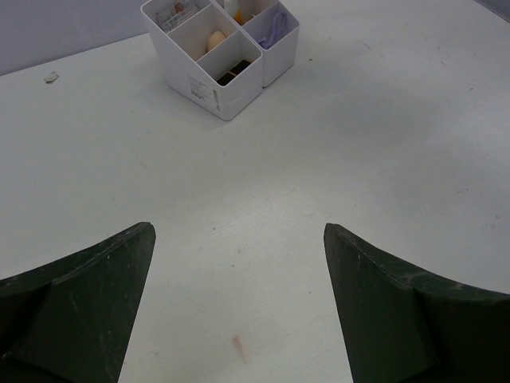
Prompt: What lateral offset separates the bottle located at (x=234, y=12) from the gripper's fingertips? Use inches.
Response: left: 0.8

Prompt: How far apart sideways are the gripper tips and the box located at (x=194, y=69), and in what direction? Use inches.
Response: left: 2.9

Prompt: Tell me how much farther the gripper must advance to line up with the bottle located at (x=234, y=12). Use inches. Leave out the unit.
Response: 17.3

